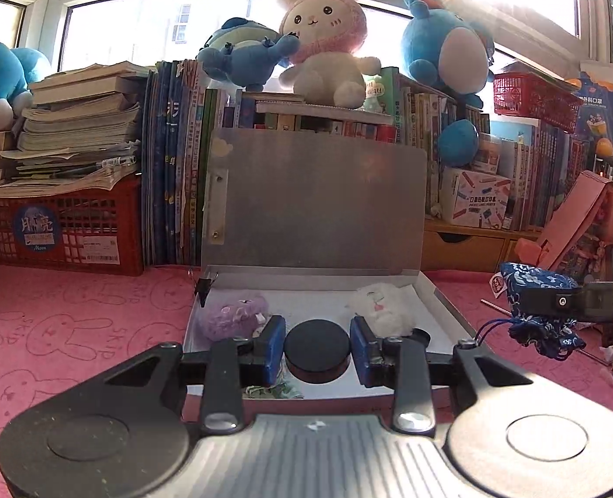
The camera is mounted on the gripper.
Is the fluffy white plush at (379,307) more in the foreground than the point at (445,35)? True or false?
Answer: true
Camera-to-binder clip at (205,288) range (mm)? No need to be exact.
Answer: 357
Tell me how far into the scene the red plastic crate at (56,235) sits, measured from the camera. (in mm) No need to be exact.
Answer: 388
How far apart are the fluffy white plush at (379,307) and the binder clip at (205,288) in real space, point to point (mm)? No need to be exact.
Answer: 197
